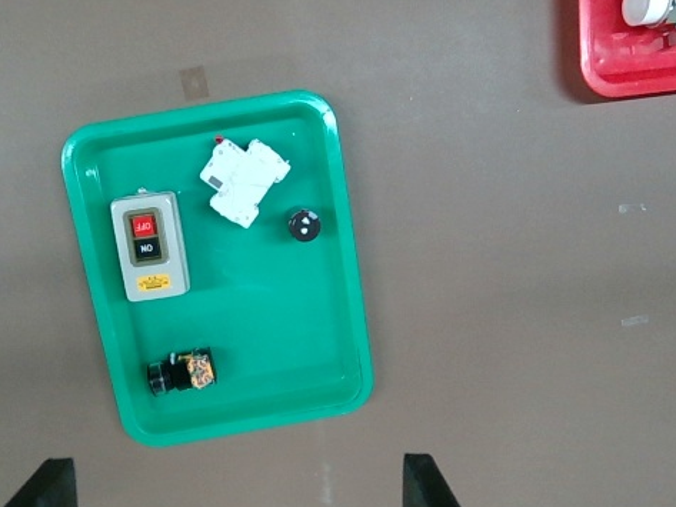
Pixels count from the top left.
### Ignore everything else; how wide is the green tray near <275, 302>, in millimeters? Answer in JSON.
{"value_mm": 260}

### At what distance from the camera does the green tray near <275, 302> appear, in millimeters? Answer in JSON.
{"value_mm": 583}

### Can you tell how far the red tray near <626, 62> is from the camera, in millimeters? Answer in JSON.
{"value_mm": 554}

